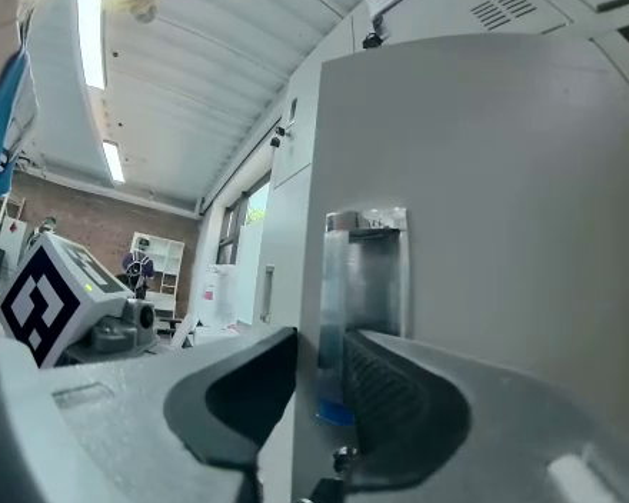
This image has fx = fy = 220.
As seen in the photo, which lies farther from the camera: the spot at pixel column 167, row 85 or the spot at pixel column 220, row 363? The spot at pixel column 167, row 85
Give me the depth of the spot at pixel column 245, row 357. 0.08 metres
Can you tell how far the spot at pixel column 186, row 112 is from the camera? 1.85 metres
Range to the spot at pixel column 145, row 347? 0.14 metres
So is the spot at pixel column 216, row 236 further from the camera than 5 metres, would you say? No
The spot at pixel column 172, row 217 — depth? 3.85 metres
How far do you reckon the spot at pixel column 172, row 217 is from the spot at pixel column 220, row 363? 4.75 metres
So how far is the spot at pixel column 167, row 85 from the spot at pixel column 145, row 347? 2.44 metres
